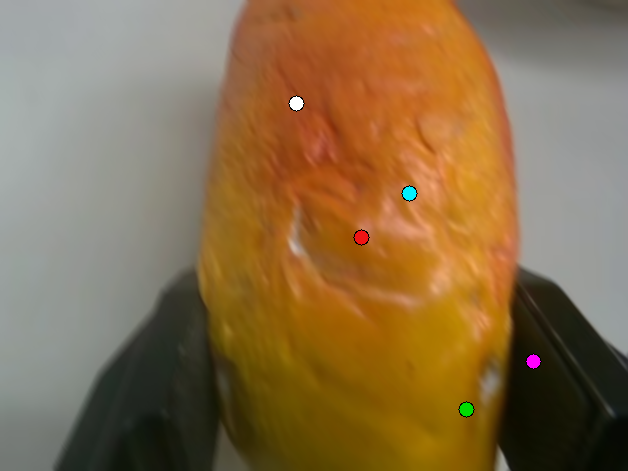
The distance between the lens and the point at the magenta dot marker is 6.8 centimetres.
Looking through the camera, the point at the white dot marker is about 6.7 centimetres away.
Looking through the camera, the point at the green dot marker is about 6.2 centimetres away.
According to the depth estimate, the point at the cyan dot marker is 6.2 centimetres from the camera.
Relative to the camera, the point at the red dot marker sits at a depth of 6.0 centimetres.
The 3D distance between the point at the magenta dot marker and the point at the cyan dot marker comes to 3.1 centimetres.
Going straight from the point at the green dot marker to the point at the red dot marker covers 2.7 centimetres.
